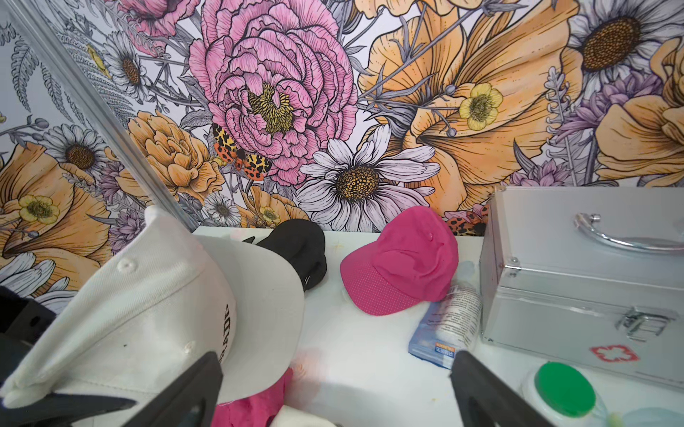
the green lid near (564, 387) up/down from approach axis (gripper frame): Down by 13.6 centimeters.
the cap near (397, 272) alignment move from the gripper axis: Right by 10.6 centimeters / down by 17.2 centimeters.
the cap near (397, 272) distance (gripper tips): 34.5 centimeters.
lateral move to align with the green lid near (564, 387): Right by 20.9 centimeters.
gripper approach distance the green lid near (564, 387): 7.2 centimeters.
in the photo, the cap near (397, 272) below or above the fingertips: Above.
